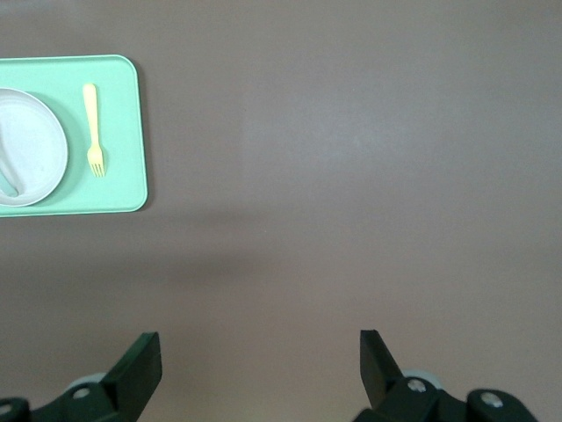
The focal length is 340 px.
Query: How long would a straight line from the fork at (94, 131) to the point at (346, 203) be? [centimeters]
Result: ~45.8 centimeters
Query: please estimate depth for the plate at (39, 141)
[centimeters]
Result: The camera is 58.7 centimeters from the plate at (39, 141).
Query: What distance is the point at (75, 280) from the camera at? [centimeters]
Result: The point at (75, 280) sits about 62.7 centimeters away.
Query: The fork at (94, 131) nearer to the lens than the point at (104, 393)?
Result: nope
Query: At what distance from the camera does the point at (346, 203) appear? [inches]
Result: Approximately 23.9 inches.
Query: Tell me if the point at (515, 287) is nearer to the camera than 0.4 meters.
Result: nope
